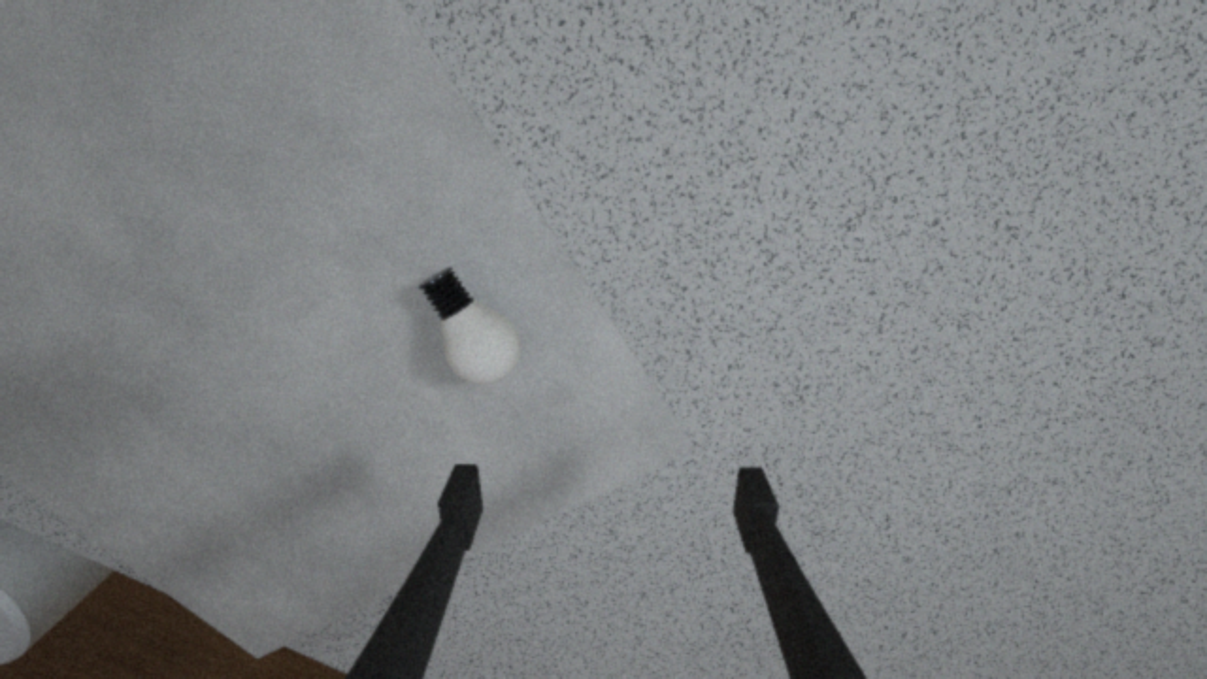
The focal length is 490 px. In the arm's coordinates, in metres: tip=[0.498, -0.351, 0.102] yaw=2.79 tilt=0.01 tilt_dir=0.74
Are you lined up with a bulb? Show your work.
Bulb: pixel (472, 331)
Spot straight below the gripper: (609, 384)
Offset right in the picture: about -0.046 m
Offset up in the picture: about 0.033 m
Picture right, in the arm's axes = (cos(yaw), sin(yaw)) = (cos(2.79), sin(2.79)) = (-0.939, 0.344)
Picture up, in the arm's axes = (-sin(yaw), cos(yaw)) = (-0.344, -0.939)
Move = offset right * picture right + offset up * picture up = -0.046 * (-0.939, 0.344) + 0.033 * (-0.344, -0.939) = (0.032, -0.047) m
Goal = tip + move = (0.498, -0.351) + (0.032, -0.047) = (0.530, -0.398) m
Distance to move = sqrt(0.032^2 + (-0.047)^2) = 0.057 m
Lined up (within 0.02 m)? 0.057 >= 0.02, so no
